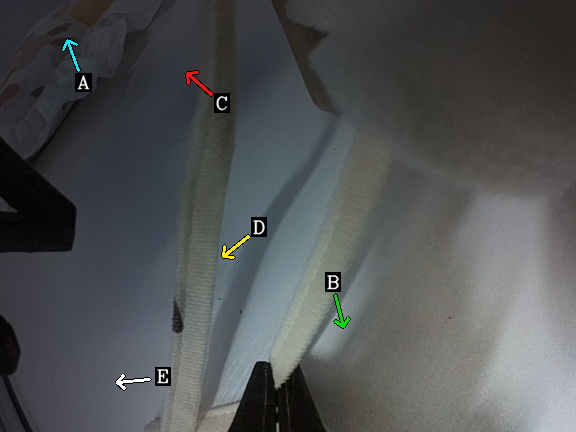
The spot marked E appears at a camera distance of 0.115 m.
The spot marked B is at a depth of 0.097 m.
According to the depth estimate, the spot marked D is 0.122 m from the camera.
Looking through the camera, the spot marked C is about 0.189 m away.
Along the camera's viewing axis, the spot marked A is 0.200 m out.
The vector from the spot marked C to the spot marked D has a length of 0.138 m.
